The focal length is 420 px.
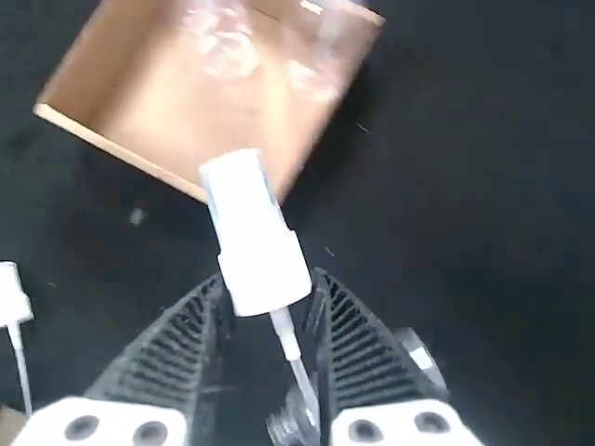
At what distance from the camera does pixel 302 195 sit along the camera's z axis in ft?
0.967

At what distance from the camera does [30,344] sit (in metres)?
0.285

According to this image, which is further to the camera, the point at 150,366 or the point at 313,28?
the point at 313,28

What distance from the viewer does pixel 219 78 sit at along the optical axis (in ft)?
0.976

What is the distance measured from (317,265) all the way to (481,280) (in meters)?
0.115

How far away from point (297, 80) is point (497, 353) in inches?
9.22

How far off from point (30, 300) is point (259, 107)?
205 millimetres

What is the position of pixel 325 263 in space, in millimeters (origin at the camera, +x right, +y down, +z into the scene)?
(14, 28, 291)

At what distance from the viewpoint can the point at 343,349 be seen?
0.097 m

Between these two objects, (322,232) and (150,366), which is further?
(322,232)

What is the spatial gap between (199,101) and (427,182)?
0.171m

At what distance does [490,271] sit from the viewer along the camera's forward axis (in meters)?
0.294

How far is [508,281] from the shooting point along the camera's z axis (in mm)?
293

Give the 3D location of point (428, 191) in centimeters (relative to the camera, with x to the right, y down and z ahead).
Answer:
(8.7, -2.2, 29.6)

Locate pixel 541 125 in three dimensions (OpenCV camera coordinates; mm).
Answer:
(168, -69, 300)

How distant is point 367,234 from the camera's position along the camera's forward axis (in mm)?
294

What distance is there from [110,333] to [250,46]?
220mm

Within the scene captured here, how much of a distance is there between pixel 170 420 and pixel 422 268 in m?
0.243

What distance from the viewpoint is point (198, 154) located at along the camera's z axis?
11.56 inches

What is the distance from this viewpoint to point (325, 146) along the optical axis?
298 mm
